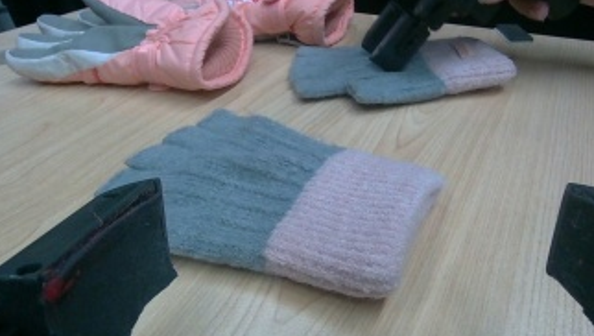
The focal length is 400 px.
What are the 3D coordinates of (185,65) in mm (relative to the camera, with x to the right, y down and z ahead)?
(-75, -69, 278)

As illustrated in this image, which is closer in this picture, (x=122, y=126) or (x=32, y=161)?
(x=32, y=161)

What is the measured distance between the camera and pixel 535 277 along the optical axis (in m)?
0.150

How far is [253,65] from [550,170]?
23.9 cm

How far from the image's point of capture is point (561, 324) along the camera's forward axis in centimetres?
13.3

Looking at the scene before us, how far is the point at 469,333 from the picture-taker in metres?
0.134

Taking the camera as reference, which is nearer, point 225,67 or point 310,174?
point 310,174

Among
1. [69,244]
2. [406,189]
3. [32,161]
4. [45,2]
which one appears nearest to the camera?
[69,244]

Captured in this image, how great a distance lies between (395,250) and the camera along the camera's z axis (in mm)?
142

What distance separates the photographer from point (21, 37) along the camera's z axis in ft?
1.179

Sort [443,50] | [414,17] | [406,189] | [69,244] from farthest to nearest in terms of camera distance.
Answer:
[443,50] → [414,17] → [406,189] → [69,244]

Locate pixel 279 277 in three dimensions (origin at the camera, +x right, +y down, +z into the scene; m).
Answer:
(-0.007, 0.044, 0.161)

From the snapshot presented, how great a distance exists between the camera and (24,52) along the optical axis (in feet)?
1.094

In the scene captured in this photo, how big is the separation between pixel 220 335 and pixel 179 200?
0.070 metres

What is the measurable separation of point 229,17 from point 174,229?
0.629 feet

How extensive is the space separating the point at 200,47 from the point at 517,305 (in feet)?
0.786

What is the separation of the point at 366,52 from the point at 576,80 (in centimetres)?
16.0

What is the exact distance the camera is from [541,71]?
1.010 feet

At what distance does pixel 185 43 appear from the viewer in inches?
11.14

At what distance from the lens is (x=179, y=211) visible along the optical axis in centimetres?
18.2

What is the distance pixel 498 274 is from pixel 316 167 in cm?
9.4

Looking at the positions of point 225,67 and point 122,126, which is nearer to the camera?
point 122,126

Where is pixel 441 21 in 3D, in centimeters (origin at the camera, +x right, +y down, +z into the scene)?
(9.5, -9.6, 26.0)
